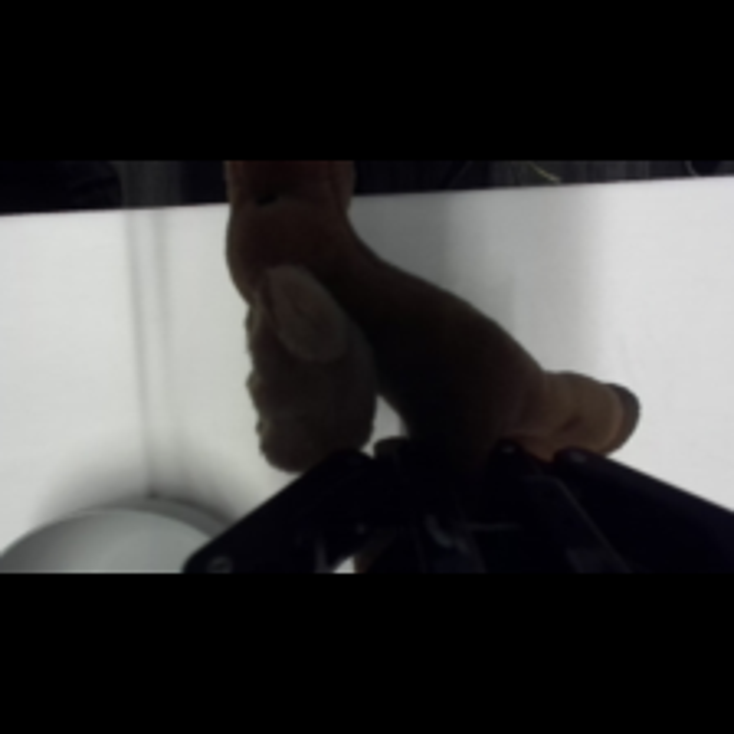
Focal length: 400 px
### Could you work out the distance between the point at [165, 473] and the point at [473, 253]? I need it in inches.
10.6

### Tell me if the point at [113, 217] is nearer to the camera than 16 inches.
Yes

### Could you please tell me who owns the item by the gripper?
Sorry, the photo can't show that.

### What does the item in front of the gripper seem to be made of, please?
It seems to be made of soft, plush fabric.

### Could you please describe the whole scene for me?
A brown, soft-looking item, possibly a stuffed toy, is in front of the dark jaws of a gripper, with bright white panels behind it. A pale, rounded object is partly visible in the lower left corner. The picture is dim and blurry, and the area above the panels is dark.

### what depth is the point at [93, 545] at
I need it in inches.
10.6

